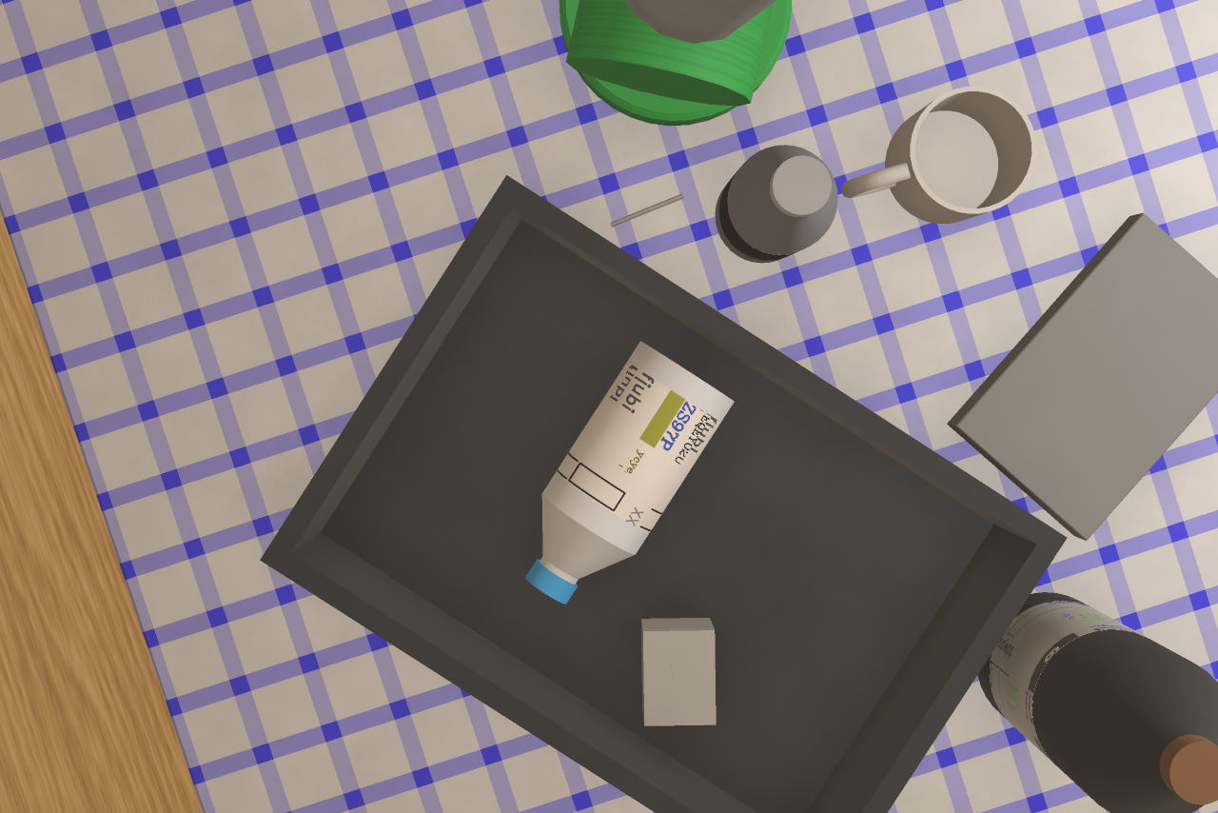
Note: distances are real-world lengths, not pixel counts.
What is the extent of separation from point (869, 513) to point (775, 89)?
27.4 centimetres

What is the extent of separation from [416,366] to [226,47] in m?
0.249

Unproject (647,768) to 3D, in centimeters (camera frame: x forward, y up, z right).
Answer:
(111.7, -21.4, 2.3)

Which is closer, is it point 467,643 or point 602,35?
point 602,35

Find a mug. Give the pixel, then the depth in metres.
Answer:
[956,157], 1.185 metres

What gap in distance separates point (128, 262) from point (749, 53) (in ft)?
1.365

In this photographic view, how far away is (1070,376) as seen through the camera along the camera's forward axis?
1162mm

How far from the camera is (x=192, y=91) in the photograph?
118.5 cm

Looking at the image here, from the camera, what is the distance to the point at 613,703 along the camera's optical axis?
119.7 centimetres

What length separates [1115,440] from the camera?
1.163m

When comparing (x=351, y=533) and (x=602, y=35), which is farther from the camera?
(x=351, y=533)

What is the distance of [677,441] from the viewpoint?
112.7cm

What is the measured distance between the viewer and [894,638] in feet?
3.925

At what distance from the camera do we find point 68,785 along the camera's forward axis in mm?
2046

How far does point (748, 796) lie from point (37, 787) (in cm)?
111.6

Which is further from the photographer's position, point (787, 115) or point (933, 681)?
point (787, 115)

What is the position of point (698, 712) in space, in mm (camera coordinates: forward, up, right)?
(1145, -185, 55)

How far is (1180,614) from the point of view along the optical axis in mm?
1200
